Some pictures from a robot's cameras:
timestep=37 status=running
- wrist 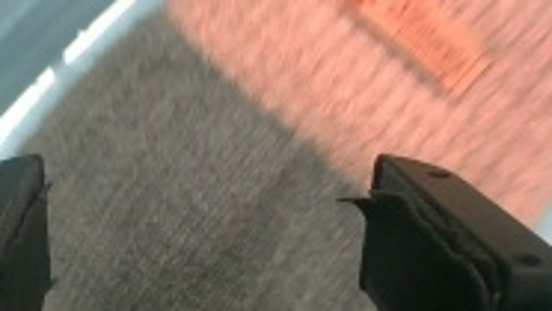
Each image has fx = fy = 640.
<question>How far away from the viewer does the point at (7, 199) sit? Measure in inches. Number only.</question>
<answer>3.4</answer>
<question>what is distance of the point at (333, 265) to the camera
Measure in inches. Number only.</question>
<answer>5.8</answer>
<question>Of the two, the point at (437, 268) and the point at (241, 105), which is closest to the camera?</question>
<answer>point at (437, 268)</answer>
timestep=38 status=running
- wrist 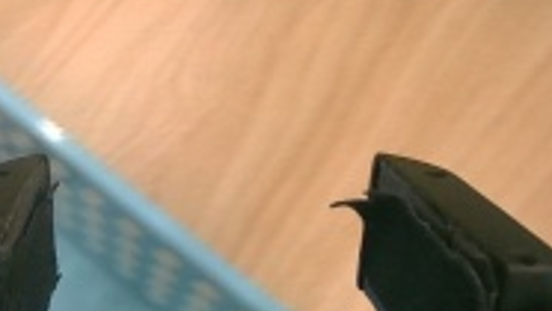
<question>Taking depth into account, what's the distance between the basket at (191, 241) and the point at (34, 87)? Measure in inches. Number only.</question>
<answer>5.6</answer>
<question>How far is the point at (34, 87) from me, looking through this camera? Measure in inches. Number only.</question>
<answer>11.0</answer>
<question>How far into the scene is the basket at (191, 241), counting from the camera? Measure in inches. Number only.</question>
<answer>7.0</answer>
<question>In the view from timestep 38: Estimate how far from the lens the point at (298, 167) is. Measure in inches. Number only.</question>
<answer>11.3</answer>
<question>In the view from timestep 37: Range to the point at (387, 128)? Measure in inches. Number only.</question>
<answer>6.1</answer>
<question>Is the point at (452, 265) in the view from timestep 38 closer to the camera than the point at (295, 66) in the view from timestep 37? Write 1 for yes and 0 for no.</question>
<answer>1</answer>
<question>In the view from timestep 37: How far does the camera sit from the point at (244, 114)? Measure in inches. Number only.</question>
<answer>5.9</answer>
